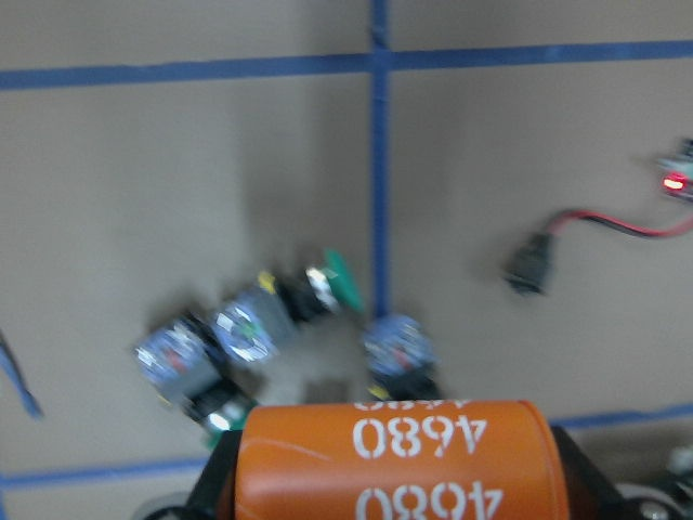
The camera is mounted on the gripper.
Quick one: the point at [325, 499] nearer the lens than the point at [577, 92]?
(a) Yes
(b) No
(a)
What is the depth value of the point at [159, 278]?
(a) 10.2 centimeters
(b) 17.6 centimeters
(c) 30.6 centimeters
(c)
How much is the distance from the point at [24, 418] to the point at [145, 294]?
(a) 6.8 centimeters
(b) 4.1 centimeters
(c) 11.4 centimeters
(c)
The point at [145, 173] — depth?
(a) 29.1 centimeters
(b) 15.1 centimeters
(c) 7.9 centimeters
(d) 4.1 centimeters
(a)
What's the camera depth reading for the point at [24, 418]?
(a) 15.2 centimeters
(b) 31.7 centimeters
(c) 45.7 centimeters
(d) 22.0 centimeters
(b)
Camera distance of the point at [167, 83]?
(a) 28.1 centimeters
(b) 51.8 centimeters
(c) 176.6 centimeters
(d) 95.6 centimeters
(a)
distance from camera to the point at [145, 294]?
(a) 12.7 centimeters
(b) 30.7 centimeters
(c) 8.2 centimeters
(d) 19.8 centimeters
(b)
